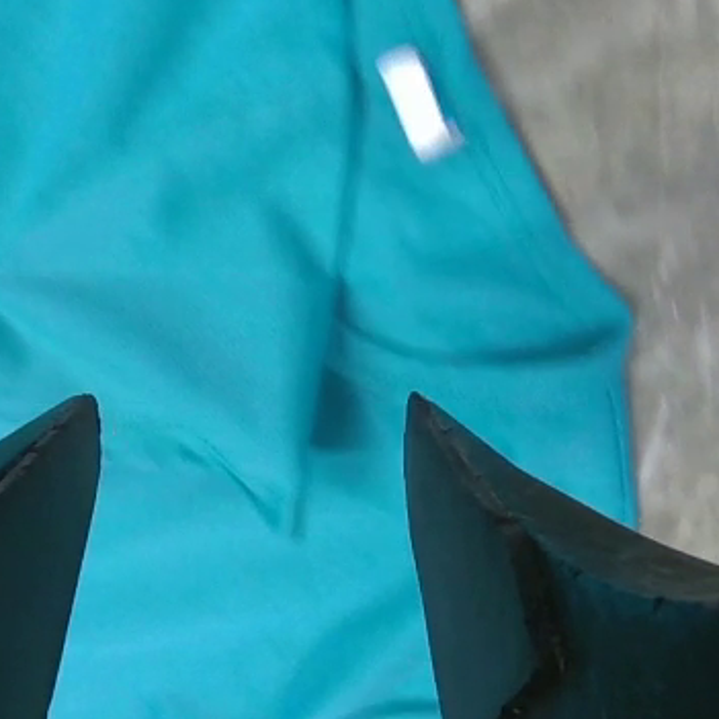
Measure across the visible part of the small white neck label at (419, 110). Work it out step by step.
Actual size: about 3.2 cm
Endpoints: (389, 52), (444, 156)
Size in the image = sqrt((444 - 389)^2 + (156 - 52)^2) = 118 px
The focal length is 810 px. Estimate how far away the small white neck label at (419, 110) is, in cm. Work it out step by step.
Depth = focal length * actual size / size in the image = 810 * 3.2 / 118 = 22.0 cm
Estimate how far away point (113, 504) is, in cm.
29.6
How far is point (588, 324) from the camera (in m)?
0.230
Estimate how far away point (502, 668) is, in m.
0.081
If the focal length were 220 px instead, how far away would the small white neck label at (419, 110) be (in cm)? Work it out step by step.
Depth = focal length * actual size / size in the image = 220 * 3.2 / 118 = 6.0 cm
